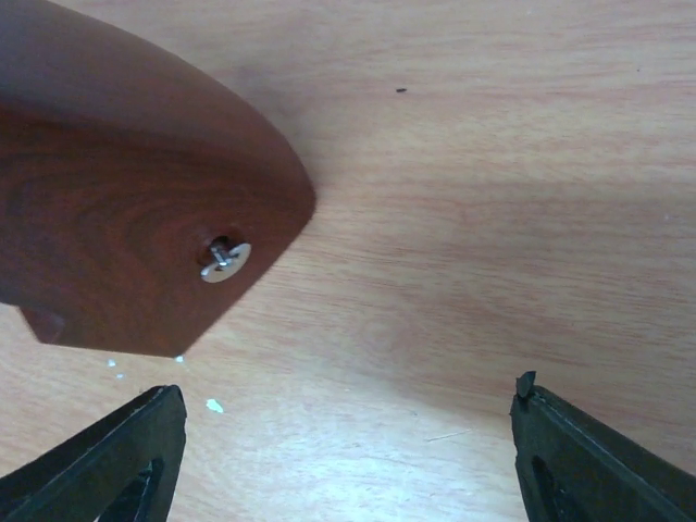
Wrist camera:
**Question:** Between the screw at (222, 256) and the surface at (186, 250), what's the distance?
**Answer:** The distance separating the screw at (222, 256) and the surface at (186, 250) is roughly 1.4 cm.

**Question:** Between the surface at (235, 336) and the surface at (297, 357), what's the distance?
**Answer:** The distance separating the surface at (235, 336) and the surface at (297, 357) is roughly 3.2 cm.

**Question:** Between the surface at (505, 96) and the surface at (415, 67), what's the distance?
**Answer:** The distance separating the surface at (505, 96) and the surface at (415, 67) is roughly 4.0 cm.

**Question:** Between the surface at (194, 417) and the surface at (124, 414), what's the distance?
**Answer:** The distance separating the surface at (194, 417) and the surface at (124, 414) is roughly 13.1 cm.

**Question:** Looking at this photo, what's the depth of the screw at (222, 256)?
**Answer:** The camera is separated from the screw at (222, 256) by 15.5 cm.

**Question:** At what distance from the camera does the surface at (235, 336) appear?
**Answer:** The depth of the surface at (235, 336) is 19.3 cm.

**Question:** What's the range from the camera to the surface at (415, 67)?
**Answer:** From the look of it, the surface at (415, 67) is 18.1 cm from the camera.

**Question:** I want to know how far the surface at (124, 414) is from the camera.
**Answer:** The depth of the surface at (124, 414) is 7.5 cm.

